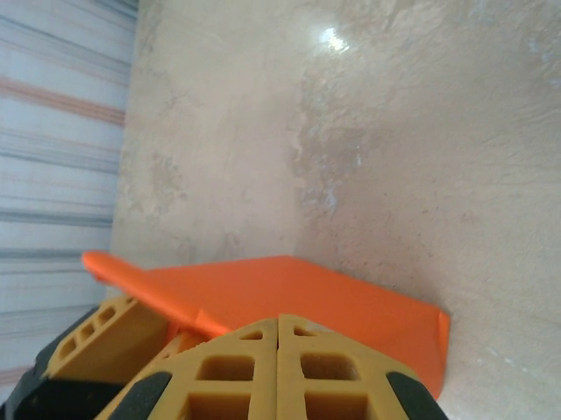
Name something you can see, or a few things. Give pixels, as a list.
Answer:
- parcel (298, 293)

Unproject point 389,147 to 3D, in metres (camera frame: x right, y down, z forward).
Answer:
(0.089, -0.048, 0.275)

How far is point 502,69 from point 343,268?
18.4 centimetres

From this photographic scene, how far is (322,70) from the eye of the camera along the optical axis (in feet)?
1.093

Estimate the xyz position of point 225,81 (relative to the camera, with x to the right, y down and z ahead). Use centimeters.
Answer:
(-6.9, -16.5, 45.0)

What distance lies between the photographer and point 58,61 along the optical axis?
0.651 metres

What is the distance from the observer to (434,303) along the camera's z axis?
0.239 metres

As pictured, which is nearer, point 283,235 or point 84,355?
point 84,355

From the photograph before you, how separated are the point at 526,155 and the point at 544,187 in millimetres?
22

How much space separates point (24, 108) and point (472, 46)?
0.711 meters

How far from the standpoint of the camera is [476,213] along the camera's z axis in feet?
0.742

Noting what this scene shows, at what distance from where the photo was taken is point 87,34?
0.680 metres

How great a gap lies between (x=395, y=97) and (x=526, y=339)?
189mm

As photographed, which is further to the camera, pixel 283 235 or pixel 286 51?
pixel 286 51

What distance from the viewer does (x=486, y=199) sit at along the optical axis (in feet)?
0.731

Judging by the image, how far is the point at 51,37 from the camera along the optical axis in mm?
640

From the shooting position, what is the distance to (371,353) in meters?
0.071
